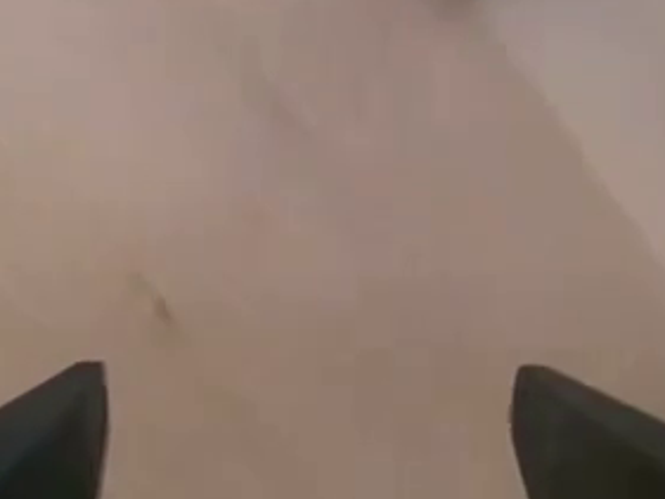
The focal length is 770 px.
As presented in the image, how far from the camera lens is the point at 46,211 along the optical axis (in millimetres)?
157

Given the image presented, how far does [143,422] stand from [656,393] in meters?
0.114

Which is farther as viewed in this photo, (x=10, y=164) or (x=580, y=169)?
(x=580, y=169)

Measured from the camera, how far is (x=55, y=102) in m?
0.158

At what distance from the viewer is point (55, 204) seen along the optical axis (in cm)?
15.7

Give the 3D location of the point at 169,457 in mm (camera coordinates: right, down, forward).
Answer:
(-35, 45, 161)

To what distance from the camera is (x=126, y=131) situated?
16.0 centimetres

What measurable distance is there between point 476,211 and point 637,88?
0.148 ft

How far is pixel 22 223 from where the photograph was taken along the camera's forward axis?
156 millimetres

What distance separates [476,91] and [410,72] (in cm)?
1.5

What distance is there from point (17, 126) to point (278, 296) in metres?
0.066

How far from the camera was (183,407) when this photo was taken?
16.1cm

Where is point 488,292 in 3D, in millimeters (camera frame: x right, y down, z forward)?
(33, 9, 173)

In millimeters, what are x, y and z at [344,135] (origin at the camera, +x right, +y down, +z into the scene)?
(2, -24, 168)

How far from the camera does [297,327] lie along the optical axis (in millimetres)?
166

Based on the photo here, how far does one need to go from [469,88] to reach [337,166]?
0.034 meters

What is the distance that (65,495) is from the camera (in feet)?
0.271

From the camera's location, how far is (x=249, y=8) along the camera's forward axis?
0.164 metres

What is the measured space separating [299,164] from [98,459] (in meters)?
0.087
